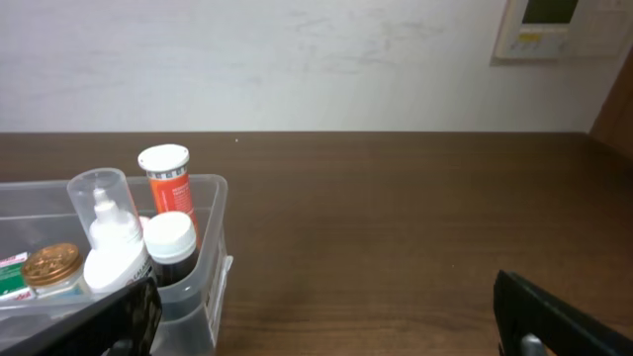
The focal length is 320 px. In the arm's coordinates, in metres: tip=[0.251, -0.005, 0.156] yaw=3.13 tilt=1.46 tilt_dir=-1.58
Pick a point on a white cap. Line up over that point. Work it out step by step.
White cap: at (170, 231)
Where the gripper would land: below the picture
Error right in the picture ≈ -0.090 m
Error up in the picture ≈ 0.091 m
Picture right, in the arm's axes = (cos(yaw), sin(yaw)) = (cos(3.13), sin(3.13)) = (-1.000, 0.012)
Picture up, in the arm's axes = (-sin(yaw), cos(yaw)) = (-0.012, -1.000)
Move = error right × picture right + error up × picture up = -0.090 × (-1.000, 0.012) + 0.091 × (-0.012, -1.000) = (0.089, -0.092) m
New position = tip + move = (0.251, -0.005) + (0.089, -0.092) = (0.340, -0.097) m
Length of the move = √(0.089² + (-0.092)²) = 0.128 m
Lined up before the move (within 0.02 m)? 0.128 ≥ 0.02, so no
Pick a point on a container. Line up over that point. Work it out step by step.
Container: at (41, 223)
Where the gripper would land: below the picture
Error right in the picture ≈ -0.257 m
Error up in the picture ≈ 0.168 m
Picture right, in the arm's axes = (cos(yaw), sin(yaw)) = (cos(3.13), sin(3.13)) = (-1.000, 0.012)
Picture up, in the arm's axes = (-sin(yaw), cos(yaw)) = (-0.012, -1.000)
Move = error right × picture right + error up × picture up = -0.257 × (-1.000, 0.012) + 0.168 × (-0.012, -1.000) = (0.255, -0.171) m
New position = tip + move = (0.251, -0.005) + (0.255, -0.171) = (0.506, -0.176) m
Length of the move = √(0.255² + (-0.171)²) = 0.307 m
Lined up before the move (within 0.02 m)? 0.307 ≥ 0.02, so no
